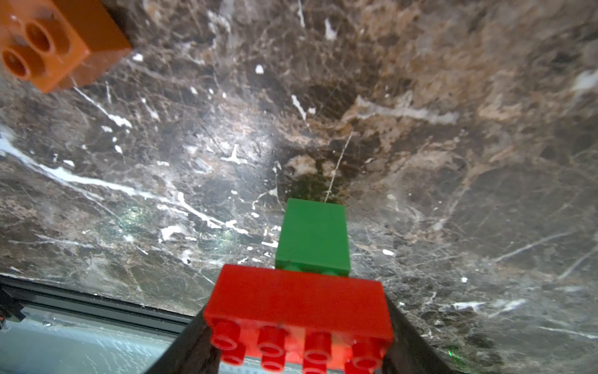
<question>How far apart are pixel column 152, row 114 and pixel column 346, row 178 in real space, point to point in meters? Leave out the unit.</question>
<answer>0.099</answer>
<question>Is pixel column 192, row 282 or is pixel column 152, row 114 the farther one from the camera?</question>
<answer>pixel column 192, row 282</answer>
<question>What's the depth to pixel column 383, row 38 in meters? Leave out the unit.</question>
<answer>0.075</answer>
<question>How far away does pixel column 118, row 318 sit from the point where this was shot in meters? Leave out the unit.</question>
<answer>0.239</answer>
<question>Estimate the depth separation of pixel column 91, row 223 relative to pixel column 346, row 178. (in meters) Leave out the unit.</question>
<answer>0.045</answer>
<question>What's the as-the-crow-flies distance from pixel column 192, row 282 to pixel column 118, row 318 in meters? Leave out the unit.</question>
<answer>0.143</answer>
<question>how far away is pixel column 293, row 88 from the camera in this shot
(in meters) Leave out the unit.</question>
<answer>0.087</answer>
